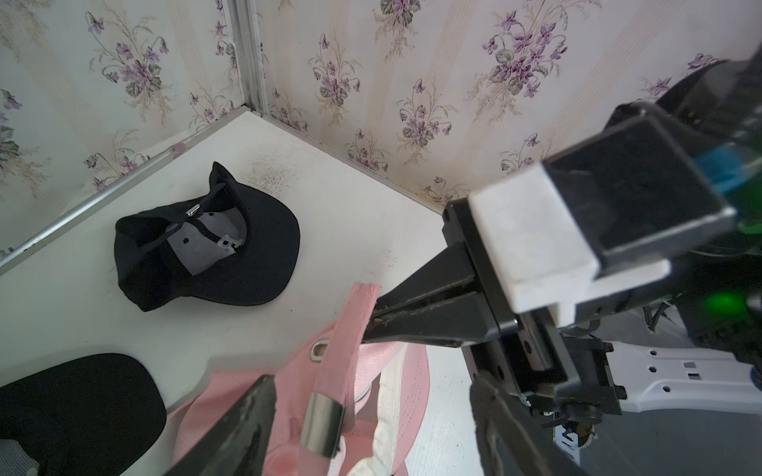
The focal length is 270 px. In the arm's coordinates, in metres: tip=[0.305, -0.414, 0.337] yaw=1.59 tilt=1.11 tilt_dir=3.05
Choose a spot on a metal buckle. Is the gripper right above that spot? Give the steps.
Metal buckle: pixel (324, 419)
Going straight down, the gripper lands at: (359, 399)
Gap right in the picture ~ -0.016 m
Gap up in the picture ~ -0.008 m
Picture right, in the arm's axes = (cos(yaw), sin(yaw)) = (cos(1.59), sin(1.59)) = (-0.019, 1.000)
Picture up, in the arm's axes = (-sin(yaw), cos(yaw)) = (-1.000, -0.019)
Move = gap right * picture right + gap up * picture up = -0.016 * (-0.019, 1.000) + (-0.008) * (-1.000, -0.019) = (0.008, -0.016) m
Target = tip + move = (0.305, -0.414) + (0.008, -0.016) = (0.313, -0.430) m
Length of the move = sqrt(0.008**2 + (-0.016)**2) = 0.018 m
Lined up (within 0.02 m)? 0.018 < 0.02, so yes
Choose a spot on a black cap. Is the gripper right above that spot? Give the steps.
Black cap: pixel (212, 246)
Going straight down, the gripper lands at: (359, 399)
Gap right in the picture ~ -0.205 m
Gap up in the picture ~ 0.224 m
Picture right, in the arm's axes = (cos(yaw), sin(yaw)) = (cos(1.59), sin(1.59)) = (-0.019, 1.000)
Picture up, in the arm's axes = (-sin(yaw), cos(yaw)) = (-1.000, -0.019)
Move = gap right * picture right + gap up * picture up = -0.205 * (-0.019, 1.000) + 0.224 * (-1.000, -0.019) = (-0.220, -0.209) m
Target = tip + move = (0.305, -0.414) + (-0.220, -0.209) = (0.085, -0.623) m
Length of the move = sqrt((-0.220)**2 + (-0.209)**2) = 0.303 m
Lined up (within 0.02 m)? 0.303 >= 0.02, so no
